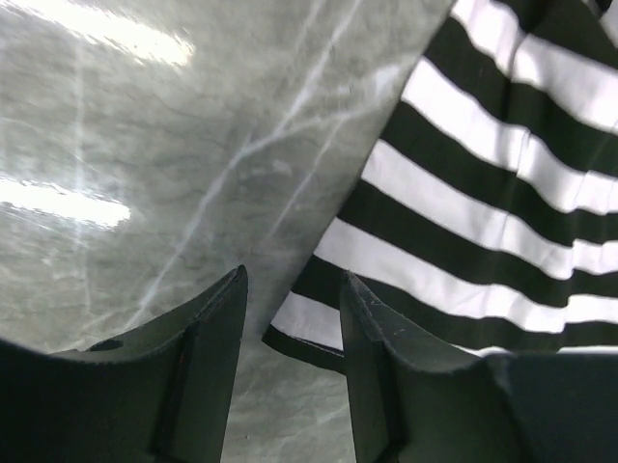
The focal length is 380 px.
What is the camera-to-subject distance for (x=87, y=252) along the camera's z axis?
142 millimetres

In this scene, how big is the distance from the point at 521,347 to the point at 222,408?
201 millimetres

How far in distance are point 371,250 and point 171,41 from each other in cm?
11.8

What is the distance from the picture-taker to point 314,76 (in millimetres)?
149

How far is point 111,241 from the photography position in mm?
143

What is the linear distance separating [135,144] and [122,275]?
0.05 metres

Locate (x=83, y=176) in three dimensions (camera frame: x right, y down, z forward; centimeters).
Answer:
(-8.0, -2.1, 13.4)

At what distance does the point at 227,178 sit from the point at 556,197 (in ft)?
0.59

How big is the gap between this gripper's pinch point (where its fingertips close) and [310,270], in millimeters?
24

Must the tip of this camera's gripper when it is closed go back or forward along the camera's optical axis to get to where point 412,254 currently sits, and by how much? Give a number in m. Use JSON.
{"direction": "forward", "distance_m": 0.038}

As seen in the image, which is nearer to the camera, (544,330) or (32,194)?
(32,194)

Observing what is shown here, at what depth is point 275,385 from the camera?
18.6 cm

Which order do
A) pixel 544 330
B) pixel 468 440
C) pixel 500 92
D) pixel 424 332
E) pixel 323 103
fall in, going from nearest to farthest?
pixel 468 440
pixel 424 332
pixel 323 103
pixel 500 92
pixel 544 330

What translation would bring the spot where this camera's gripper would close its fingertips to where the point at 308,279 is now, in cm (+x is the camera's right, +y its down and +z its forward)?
(0.6, 0.3, 2.4)

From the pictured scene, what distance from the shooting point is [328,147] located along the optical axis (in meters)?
0.16

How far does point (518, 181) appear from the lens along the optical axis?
196 millimetres

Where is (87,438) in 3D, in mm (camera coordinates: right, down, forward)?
(-30, 28, 50)

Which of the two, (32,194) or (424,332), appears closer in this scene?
(424,332)

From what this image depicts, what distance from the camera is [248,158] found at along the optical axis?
0.15m

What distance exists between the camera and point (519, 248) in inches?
8.27

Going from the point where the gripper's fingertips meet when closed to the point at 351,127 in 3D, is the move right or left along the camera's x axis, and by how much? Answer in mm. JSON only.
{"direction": "right", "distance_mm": 24}

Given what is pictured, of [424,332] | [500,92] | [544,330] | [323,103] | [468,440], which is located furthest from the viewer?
[544,330]

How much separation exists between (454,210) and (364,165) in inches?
2.19

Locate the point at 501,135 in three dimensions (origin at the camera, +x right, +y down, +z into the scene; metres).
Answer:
(0.095, -0.048, 0.184)

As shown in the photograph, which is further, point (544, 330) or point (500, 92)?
point (544, 330)

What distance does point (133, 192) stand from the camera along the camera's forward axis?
0.14 m

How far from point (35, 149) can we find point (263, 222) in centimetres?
8.4
